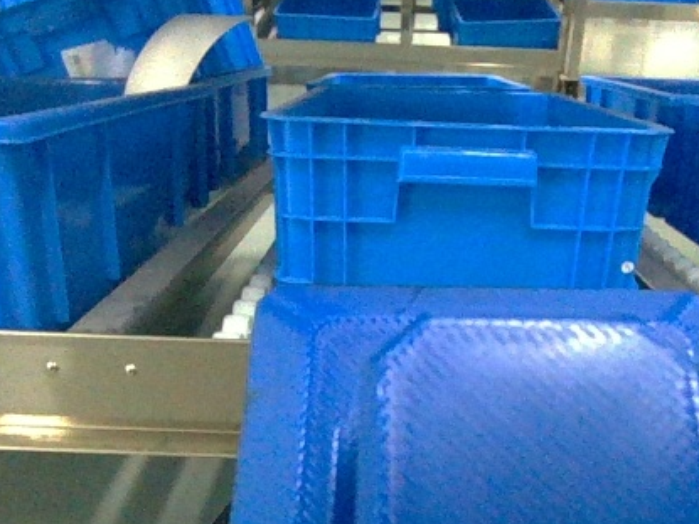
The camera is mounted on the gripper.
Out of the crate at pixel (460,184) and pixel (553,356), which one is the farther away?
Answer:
crate at pixel (460,184)
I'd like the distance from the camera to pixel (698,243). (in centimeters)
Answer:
78.5
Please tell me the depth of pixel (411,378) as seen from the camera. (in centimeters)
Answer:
6.7
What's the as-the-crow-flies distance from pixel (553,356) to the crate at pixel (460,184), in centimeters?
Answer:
47.1
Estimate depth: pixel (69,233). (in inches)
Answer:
21.5
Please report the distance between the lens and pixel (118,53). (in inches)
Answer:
37.2
